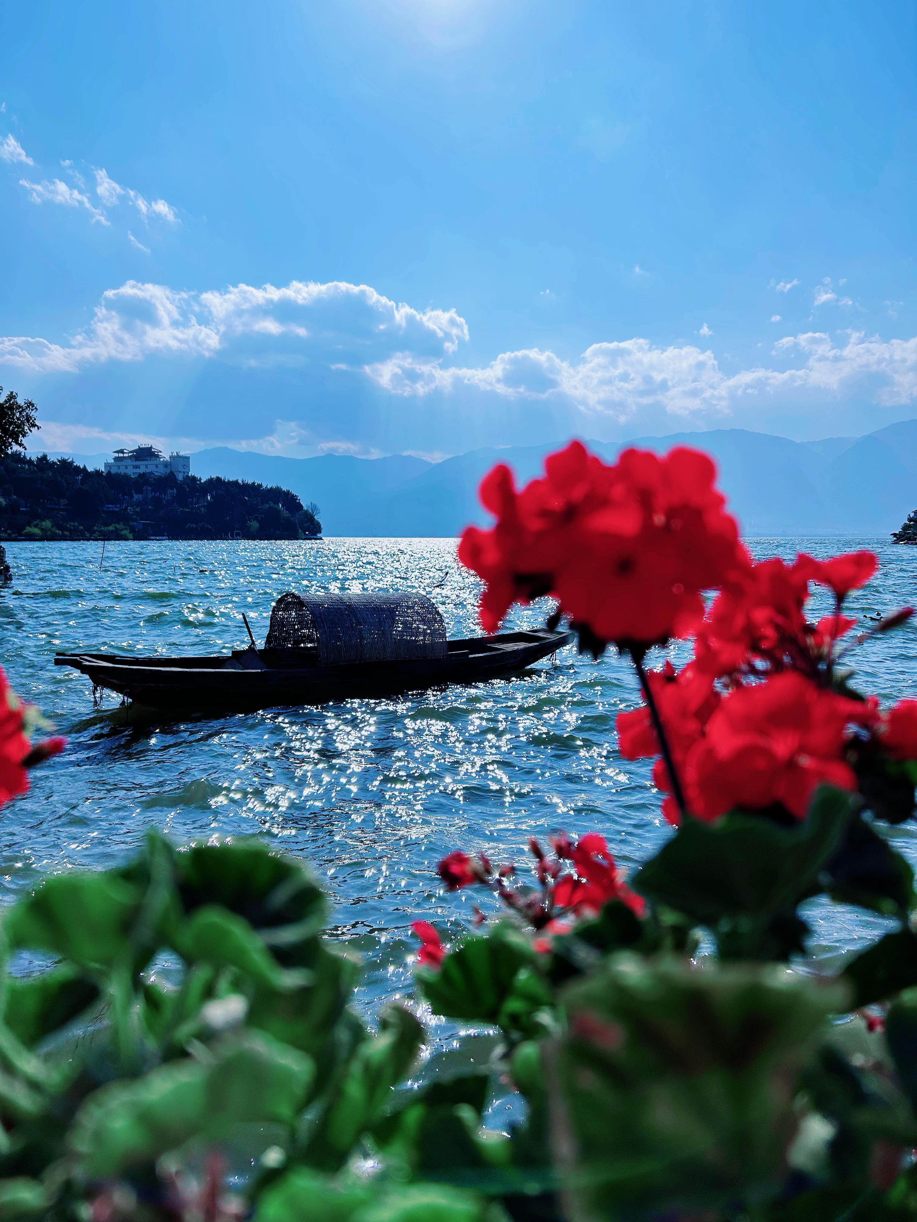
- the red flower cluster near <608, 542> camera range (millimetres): 362
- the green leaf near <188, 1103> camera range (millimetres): 320
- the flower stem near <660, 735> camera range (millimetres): 381
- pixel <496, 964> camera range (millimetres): 375
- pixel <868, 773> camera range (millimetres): 371
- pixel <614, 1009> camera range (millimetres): 322
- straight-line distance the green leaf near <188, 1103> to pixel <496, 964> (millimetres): 115
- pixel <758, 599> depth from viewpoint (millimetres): 382
